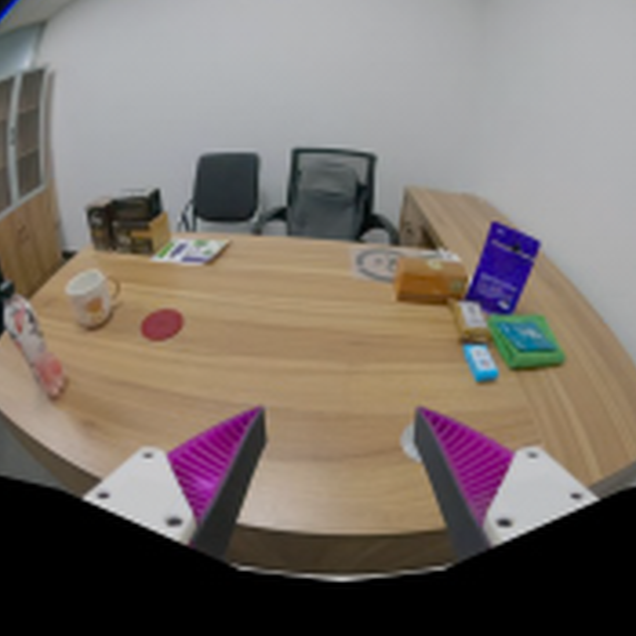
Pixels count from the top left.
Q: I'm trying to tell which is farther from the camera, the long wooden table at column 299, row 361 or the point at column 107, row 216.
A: point at column 107, row 216
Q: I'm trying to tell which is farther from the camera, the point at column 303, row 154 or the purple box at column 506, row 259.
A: point at column 303, row 154
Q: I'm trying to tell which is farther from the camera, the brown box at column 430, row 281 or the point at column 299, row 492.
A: brown box at column 430, row 281
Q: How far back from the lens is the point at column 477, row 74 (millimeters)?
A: 1293
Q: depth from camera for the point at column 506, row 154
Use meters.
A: 1.209
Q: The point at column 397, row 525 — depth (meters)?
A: 0.305
